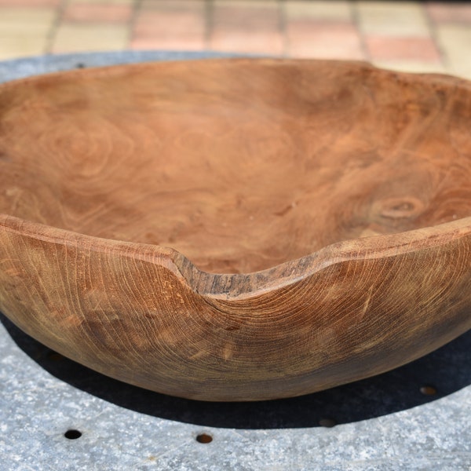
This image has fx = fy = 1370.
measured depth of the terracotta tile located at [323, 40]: 221.9 centimetres.
